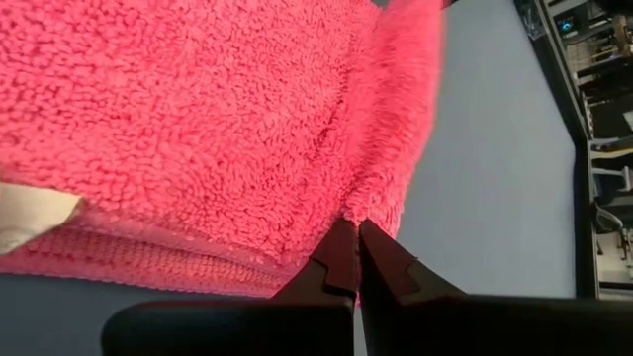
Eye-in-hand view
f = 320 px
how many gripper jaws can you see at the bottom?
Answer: there are two gripper jaws.
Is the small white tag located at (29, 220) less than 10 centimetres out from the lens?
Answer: yes
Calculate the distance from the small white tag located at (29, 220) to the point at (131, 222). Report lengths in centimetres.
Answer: 2.2 centimetres
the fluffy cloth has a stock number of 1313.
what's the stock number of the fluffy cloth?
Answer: the stock number of the fluffy cloth is 1313.
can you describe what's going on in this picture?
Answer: a fluffy pinkish-red cloth is lying on a plain grey surface, with a pale tag sticking out at the left. the dark jaws of a gripper reach in from the bottom and meet the edge of the cloth. off to the right, past the dark edge of the surface, there's a cluttered background.
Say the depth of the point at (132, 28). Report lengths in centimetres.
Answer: 9.6 centimetres
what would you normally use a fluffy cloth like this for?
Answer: it's normally used for drying or wiping things.
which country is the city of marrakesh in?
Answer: marrakesh is in morocco.
